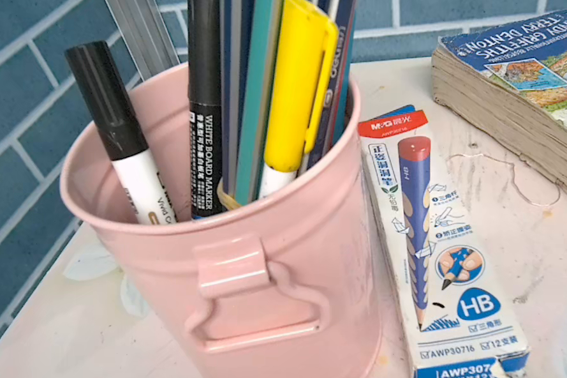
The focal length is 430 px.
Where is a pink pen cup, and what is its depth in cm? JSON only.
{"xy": [256, 280], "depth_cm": 11.5}
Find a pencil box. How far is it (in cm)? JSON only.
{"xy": [464, 336], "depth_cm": 18.6}
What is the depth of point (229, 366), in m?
0.154
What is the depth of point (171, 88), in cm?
17.0
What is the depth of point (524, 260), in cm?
22.3
